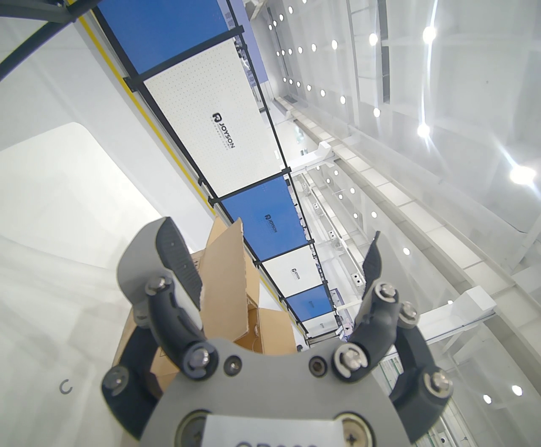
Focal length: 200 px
[request] Which is closest to the camera between pixel (178, 354) and pixel (301, 164)?
[reply] Pixel (178, 354)
[request] Which lies at a shorter distance from the camera: pixel (492, 290) or pixel (260, 218)?
[reply] Pixel (260, 218)
[request] So how far is pixel (492, 290) from pixel (260, 218)?
[reply] ~5.24 metres
[request] Which is closer to the camera if you compare pixel (299, 126) and pixel (476, 68)?
[reply] Pixel (476, 68)
[request] please estimate depth for pixel (461, 87)
[reply] ~2.95 metres
[request] How far is pixel (476, 68) away from pixel (299, 126)?
[reply] ~5.89 metres
